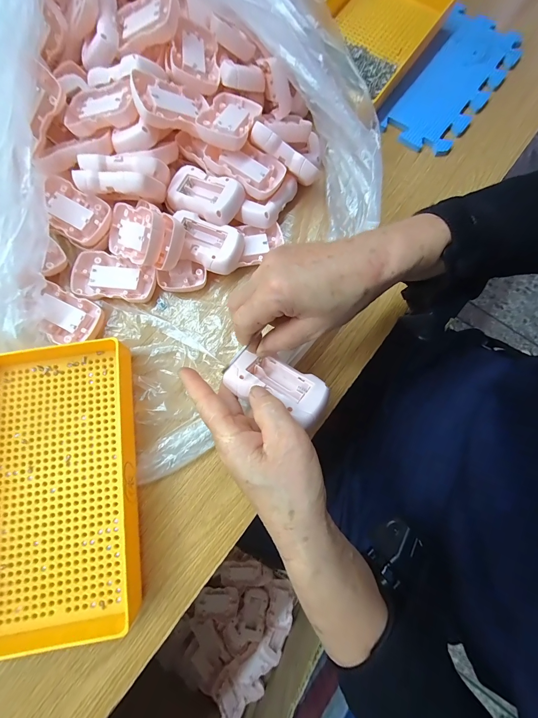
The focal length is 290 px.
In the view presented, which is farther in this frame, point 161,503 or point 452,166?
point 452,166

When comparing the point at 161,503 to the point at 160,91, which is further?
the point at 160,91

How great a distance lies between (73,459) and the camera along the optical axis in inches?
10.89

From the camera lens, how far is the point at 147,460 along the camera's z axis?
11.04 inches

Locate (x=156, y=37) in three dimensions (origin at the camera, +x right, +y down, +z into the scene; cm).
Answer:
(-12.7, -36.3, 32.6)

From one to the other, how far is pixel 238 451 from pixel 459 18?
0.731 metres

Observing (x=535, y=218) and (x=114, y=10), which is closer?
(x=535, y=218)

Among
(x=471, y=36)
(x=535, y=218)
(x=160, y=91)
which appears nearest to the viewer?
(x=535, y=218)

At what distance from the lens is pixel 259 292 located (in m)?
0.199

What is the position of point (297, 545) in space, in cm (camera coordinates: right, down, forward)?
(1.8, 11.3, 17.5)

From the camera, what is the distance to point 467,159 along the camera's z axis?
39.9 cm

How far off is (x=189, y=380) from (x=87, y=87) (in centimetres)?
38.0

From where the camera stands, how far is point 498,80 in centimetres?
44.0

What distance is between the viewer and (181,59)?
1.078 ft

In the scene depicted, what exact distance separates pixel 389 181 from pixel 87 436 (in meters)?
0.470

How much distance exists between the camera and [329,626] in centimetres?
17.5

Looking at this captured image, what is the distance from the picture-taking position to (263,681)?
622 millimetres

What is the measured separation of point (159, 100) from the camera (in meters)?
0.307

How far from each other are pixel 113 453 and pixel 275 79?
438 mm

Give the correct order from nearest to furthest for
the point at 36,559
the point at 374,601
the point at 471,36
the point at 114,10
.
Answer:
the point at 374,601 < the point at 36,559 < the point at 114,10 < the point at 471,36

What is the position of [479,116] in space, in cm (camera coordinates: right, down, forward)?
(30.6, -35.2, 42.0)

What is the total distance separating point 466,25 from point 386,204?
14.48 inches

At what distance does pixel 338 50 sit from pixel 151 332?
15.02 inches
